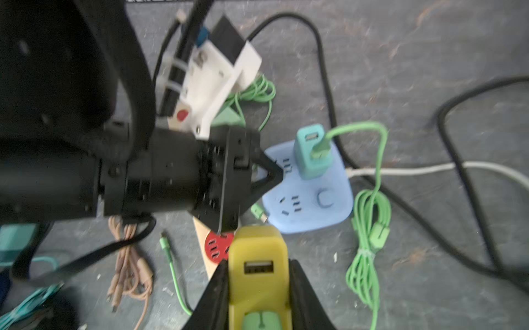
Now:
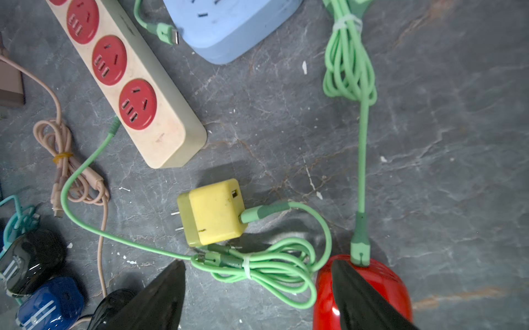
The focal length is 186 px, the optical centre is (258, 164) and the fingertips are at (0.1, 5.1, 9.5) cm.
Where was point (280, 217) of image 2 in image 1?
out of view
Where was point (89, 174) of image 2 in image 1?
[143, 268]
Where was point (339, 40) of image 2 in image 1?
[361, 260]
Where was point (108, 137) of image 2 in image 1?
[165, 240]
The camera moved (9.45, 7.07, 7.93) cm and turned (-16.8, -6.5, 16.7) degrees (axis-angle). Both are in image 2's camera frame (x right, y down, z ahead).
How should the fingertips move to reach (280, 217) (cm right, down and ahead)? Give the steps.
Same point in image 1: out of view, so can't triangulate
Estimated depth ≈ 15.0 cm
Right of the camera ≈ 1.7 cm
Down from the camera ≈ 4.0 cm
From the fingertips = (right, down, depth) − fingertips = (1.7, 4.0, 15.0) − (0.1, 5.1, 9.5) = (1.6, -1.1, 5.5) cm
Would closing now pinch that exact spot? no
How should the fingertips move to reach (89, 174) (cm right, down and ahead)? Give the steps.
Same point in image 1: (143, 268)
Lens distortion: small
Without the rotation = (143, 268) rotated by (16.8, 6.5, -16.7) degrees = (203, 223)
Shift in x = 203 − 89 = 114 px
Pixels from centre = 203 − 258 = -55 px
Depth = (focal length × move right − pixels from centre × move ahead) ÷ shift = (186 × 9.45 − (-55) × 7.93) ÷ 114 = (1757.7 − (-436.15)) ÷ 114 = 2193.85 ÷ 114 = 19.2 cm
Right of the camera = (x − centre x) × depth ÷ focal length = (89 − 258) × 19.2 ÷ 186 = -17.4 cm
Down from the camera = (y − centre y) × depth ÷ focal length = (174 − 164) × 19.2 ÷ 186 = 1.0 cm
From the fingertips = (right, down, depth) − fingertips = (-17.4, 1.0, 19.2) − (0.1, 5.1, 9.5) = (-17.5, -4.1, 9.7) cm
Would closing now pinch that exact spot? no
